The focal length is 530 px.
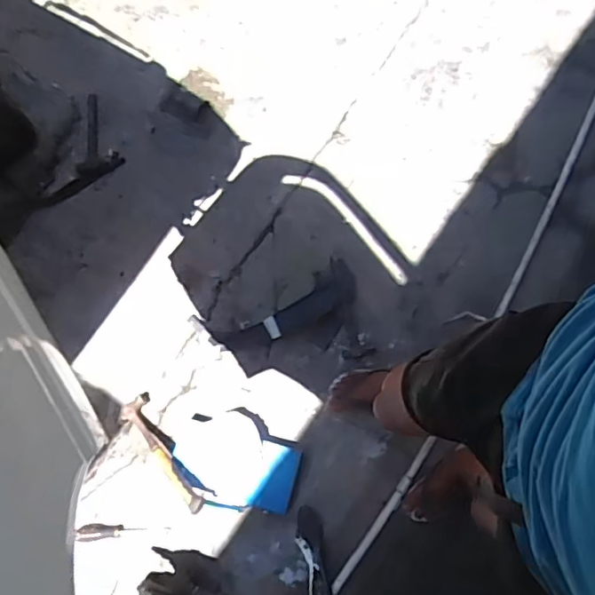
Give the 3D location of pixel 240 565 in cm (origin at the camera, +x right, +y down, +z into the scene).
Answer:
(-13.5, 62.9, 125.5)

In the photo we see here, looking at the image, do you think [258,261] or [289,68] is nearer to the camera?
[258,261]

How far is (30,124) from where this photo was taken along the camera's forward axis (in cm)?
146.8

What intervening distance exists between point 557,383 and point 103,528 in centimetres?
117.5

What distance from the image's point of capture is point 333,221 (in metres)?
1.483

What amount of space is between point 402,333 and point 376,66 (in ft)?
2.704

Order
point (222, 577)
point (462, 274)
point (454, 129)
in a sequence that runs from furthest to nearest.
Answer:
1. point (454, 129)
2. point (462, 274)
3. point (222, 577)

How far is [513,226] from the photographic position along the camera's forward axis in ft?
4.754

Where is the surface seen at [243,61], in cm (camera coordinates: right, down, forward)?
(-16.3, -71.7, 162.6)

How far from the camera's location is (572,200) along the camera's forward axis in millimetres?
1453

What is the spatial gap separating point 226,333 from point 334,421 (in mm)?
357

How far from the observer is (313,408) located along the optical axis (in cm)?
134.9

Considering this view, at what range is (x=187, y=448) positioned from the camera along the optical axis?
1.317 m

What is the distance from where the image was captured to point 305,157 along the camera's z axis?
1546mm

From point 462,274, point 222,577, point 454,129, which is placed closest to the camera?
point 222,577

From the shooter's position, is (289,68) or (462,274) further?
(289,68)

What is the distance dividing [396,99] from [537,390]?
134.3 cm

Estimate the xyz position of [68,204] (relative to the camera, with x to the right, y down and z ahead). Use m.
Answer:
(-0.620, -0.251, 1.449)

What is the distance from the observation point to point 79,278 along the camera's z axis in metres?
1.423

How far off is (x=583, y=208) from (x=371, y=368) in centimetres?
72.8

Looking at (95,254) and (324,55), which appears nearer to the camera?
(95,254)

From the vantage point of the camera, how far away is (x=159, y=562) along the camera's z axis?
1.253 meters

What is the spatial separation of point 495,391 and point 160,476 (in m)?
0.964
